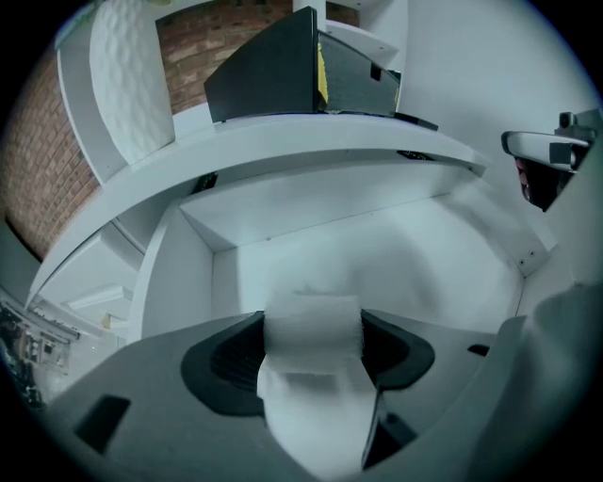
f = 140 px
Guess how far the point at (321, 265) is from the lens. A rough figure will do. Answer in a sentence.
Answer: The distance from the camera to the point at (321, 265) is 0.15 m.
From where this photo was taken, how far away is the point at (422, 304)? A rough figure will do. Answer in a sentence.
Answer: By my estimate, the point at (422, 304) is 0.11 m from the camera.
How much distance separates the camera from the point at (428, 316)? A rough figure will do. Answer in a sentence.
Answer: Measured from the camera, the point at (428, 316) is 0.11 m away.
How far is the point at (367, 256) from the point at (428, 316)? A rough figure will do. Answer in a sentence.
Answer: In the real scene, the point at (367, 256) and the point at (428, 316) are separated by 0.09 m, point to point.
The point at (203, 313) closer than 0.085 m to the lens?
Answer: No
